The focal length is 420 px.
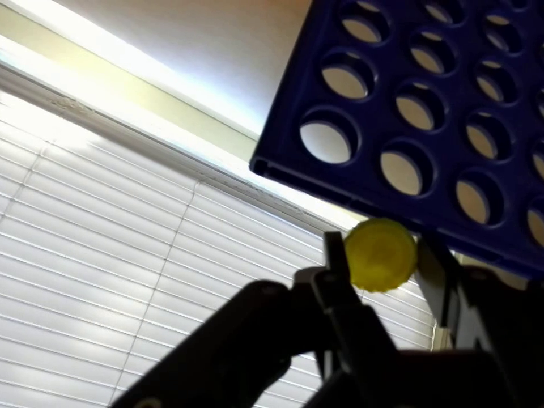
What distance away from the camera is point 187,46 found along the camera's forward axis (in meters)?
0.51

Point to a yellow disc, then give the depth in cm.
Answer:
(380, 256), 15.0 cm

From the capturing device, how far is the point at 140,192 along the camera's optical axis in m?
0.59

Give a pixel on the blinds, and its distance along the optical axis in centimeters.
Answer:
(84, 238), 55.0 centimeters

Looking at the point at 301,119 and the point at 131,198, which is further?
the point at 131,198

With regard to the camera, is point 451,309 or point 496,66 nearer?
point 451,309

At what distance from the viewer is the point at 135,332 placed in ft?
1.80

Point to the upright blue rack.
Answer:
[516,171]

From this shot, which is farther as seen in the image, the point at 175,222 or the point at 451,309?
the point at 175,222

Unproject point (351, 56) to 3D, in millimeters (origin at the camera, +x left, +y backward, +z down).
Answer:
(-32, -169, -61)

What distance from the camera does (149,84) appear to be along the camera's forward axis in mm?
669

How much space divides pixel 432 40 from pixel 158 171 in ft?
1.59

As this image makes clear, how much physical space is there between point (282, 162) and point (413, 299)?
2.210 ft

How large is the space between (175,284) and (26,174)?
229mm

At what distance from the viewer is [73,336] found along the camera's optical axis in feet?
1.71

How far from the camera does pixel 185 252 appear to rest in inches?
23.56

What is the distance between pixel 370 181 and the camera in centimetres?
15.3

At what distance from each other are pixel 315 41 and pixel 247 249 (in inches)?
19.48

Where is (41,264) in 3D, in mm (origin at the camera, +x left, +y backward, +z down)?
(275, -525, 73)

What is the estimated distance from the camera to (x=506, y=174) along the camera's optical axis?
16.4 centimetres
